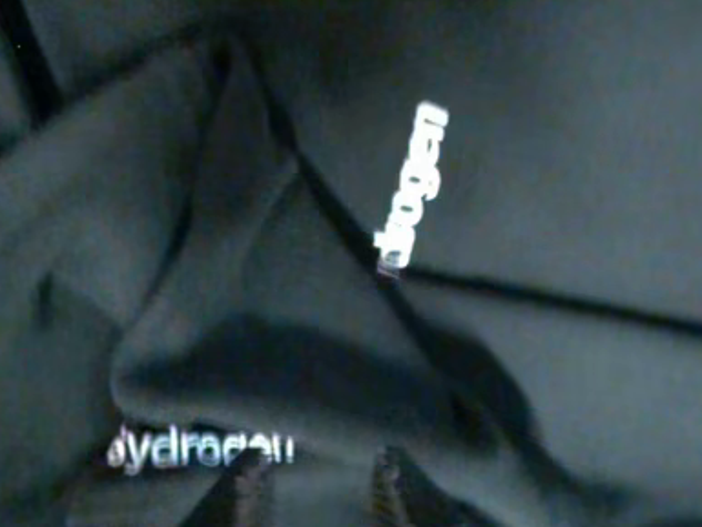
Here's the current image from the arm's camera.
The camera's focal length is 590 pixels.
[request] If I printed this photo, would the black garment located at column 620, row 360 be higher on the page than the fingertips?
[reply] Yes.
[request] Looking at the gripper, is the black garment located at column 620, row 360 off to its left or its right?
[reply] Right.
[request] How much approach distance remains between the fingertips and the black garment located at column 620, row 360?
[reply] Around 88 millimetres.
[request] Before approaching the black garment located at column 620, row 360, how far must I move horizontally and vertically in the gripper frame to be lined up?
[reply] 97 millimetres to the right, then 38 millimetres down.
